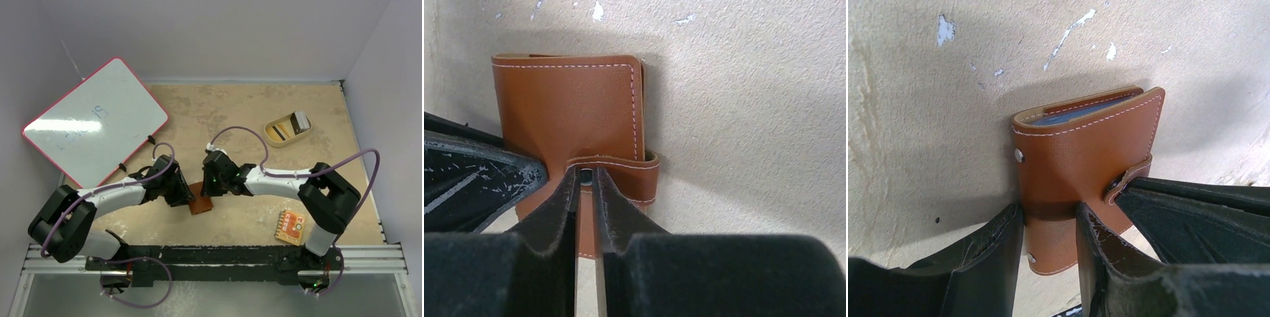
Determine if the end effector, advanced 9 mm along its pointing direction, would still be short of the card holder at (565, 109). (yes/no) yes
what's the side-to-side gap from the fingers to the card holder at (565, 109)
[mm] 9 mm left
